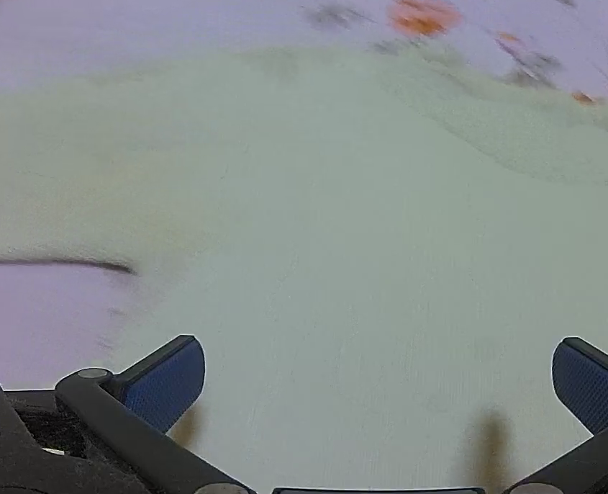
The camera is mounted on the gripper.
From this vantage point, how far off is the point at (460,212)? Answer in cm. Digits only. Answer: 31
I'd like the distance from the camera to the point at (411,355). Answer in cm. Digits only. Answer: 25
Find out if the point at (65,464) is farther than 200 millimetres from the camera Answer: No.
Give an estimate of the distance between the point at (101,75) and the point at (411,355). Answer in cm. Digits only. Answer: 35
